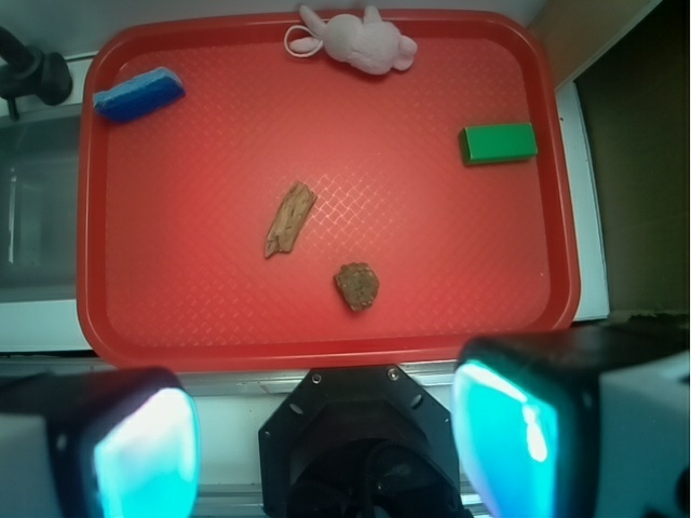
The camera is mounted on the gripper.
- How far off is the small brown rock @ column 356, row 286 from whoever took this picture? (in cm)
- 28.2 centimeters.
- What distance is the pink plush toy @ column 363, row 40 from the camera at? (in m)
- Close to 0.283 meters.
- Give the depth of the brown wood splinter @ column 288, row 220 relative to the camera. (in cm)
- The depth is 29.3 centimeters.
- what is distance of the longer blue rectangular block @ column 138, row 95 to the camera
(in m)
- 0.288 meters from the camera.
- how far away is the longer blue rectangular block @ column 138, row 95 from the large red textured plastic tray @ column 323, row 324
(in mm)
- Approximately 246 millimeters.
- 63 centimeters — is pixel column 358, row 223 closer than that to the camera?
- Yes.
